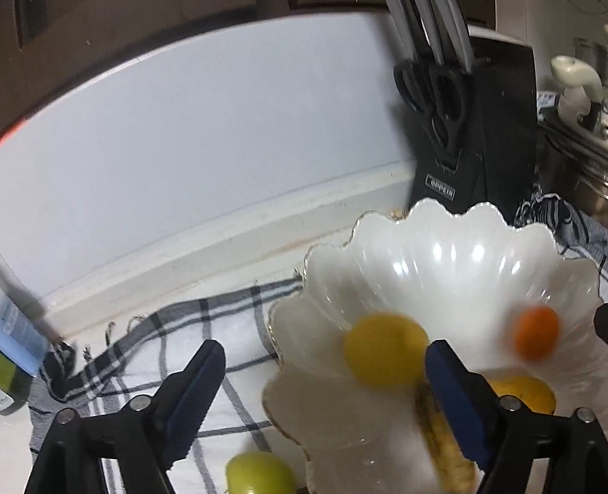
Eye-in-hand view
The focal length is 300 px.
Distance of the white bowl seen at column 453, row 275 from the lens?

0.253 m

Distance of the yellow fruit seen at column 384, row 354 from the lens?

0.181 m

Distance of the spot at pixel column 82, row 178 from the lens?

0.225 m

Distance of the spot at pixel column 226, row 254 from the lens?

0.322 m

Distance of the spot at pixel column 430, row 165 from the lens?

0.293 m

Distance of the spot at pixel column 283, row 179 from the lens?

0.316 m

